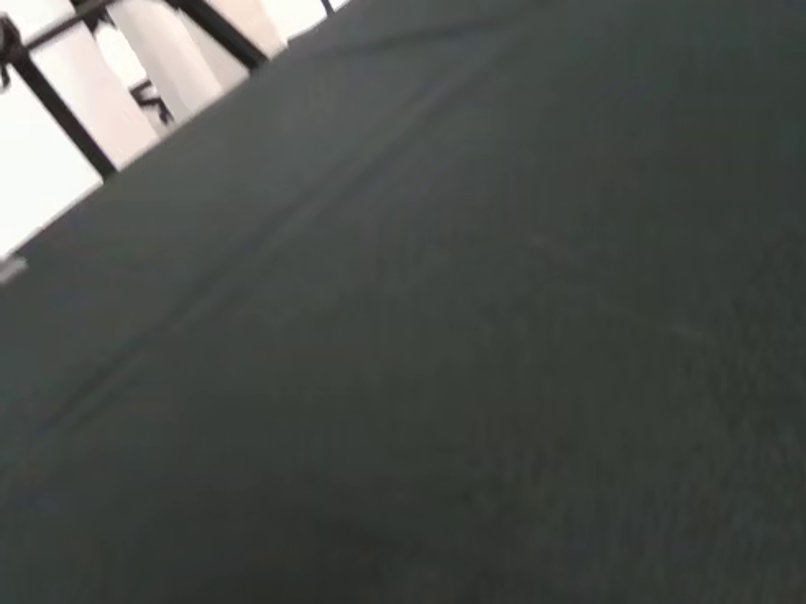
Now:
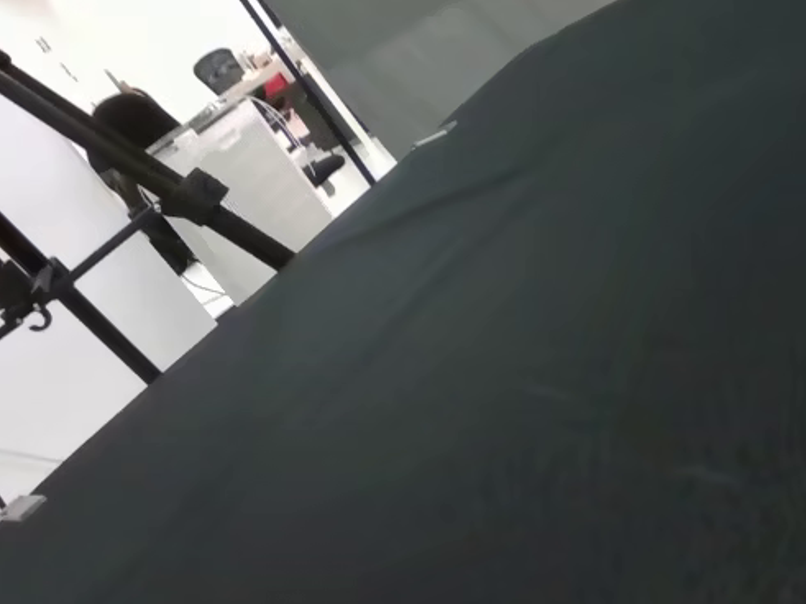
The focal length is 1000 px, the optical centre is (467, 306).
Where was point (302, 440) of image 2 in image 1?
[304, 251]
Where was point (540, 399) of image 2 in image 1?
[540, 252]
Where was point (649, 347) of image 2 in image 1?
[641, 221]
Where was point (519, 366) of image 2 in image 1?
[519, 218]
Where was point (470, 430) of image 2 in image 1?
[474, 269]
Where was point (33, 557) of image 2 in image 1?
[25, 317]
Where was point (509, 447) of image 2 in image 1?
[512, 289]
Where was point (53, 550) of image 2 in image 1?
[47, 314]
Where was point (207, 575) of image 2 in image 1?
[223, 358]
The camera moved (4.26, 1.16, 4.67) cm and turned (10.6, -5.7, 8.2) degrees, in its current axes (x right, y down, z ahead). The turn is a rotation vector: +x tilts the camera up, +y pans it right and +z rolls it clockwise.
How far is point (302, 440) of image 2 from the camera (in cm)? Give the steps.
Same point in image 1: (304, 251)
Lens distortion: small
Corrected for the turn = (304, 251) rotated by (-10.6, 5.7, -8.2) degrees = (411, 453)
Disparity in x = 411 - 302 = 109 px
Pixels from centre = 411 - 467 = -56 px
Depth = (focal length * move right - pixels from centre * move ahead) / disparity = (1000 * 4.26 - (-56) * 4.67) / 109 = (4260 - (-261.52)) / 109 = 4521.52 / 109 = 41.5 cm
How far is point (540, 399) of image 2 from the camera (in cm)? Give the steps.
Same point in image 1: (540, 252)
Lens distortion: small
Corrected for the turn = (540, 252) rotated by (-10.6, 5.7, -8.2) degrees = (647, 420)
Disparity in x = 647 - 540 = 107 px
Pixels from centre = 647 - 467 = 180 px
Depth = (focal length * move right - pixels from centre * move ahead) / disparity = (1000 * 4.26 - 180 * 4.67) / 107 = (4260 - 840.6) / 107 = 3419.4 / 107 = 32.0 cm
